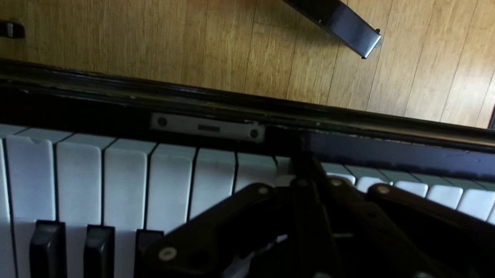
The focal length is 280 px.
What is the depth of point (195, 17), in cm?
81.9
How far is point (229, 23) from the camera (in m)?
0.827
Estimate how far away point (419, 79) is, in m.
0.903
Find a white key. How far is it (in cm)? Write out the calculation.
Position in the image: (172, 157)
Endpoints: (163, 230), (174, 145)
Size in pixels = √((174 − 163)² + (230 − 145)²) = 86 px
Real size ≈ 5.0 cm
Distance from the camera = focal length × real size / size in pixels = 280 × 5.0 / 86 = 16.3 cm
